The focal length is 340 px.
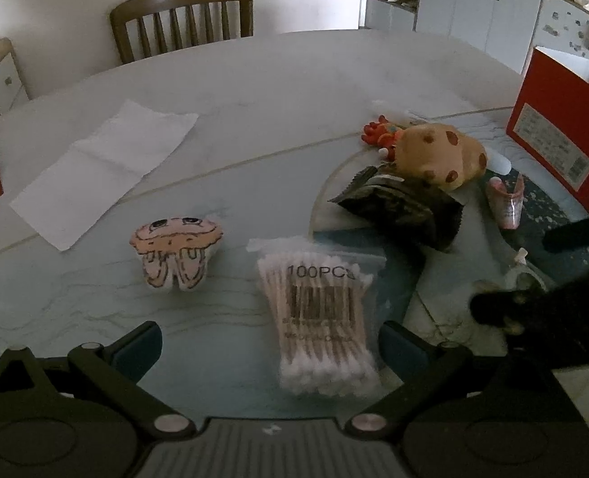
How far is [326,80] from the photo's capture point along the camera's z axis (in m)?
0.345

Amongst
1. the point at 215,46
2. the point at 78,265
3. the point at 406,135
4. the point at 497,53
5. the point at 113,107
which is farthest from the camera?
the point at 497,53

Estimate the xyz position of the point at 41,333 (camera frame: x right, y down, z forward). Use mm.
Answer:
(-149, 56, 152)

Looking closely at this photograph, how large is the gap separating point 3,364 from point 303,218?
0.182m

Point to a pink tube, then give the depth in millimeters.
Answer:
(507, 202), 203 millimeters

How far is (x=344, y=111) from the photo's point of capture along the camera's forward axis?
303 mm

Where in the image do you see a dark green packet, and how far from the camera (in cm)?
(400, 205), 19.2 cm

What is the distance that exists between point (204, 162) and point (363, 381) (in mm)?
192

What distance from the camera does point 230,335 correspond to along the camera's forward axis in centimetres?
16.4

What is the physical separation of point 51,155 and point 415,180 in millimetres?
320

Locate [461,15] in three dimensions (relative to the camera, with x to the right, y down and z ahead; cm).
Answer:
(117.3, -151.9, 171.5)

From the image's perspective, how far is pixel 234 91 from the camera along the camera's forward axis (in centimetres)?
31.9

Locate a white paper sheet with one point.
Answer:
(103, 168)

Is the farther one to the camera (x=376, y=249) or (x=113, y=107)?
(x=113, y=107)

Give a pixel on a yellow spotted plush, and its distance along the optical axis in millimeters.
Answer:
(440, 155), 203 millimeters

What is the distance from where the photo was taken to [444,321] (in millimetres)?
172

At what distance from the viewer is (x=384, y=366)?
15.5cm

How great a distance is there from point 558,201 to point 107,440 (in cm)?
35.2

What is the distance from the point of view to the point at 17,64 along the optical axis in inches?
26.57

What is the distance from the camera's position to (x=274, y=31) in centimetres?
106.3

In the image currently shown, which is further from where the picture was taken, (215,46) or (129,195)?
(215,46)

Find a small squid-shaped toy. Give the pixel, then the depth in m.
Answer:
(178, 254), 0.161 m
